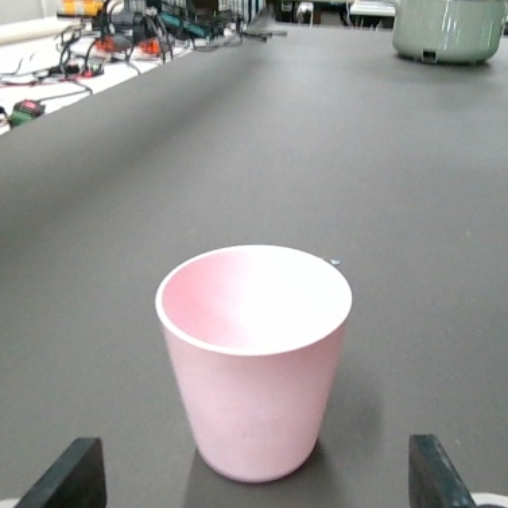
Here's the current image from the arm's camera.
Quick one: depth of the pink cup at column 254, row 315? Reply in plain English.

The camera is 24.2 cm from the pink cup at column 254, row 315.

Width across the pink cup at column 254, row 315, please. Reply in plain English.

Around 6.6 cm, I'd say.

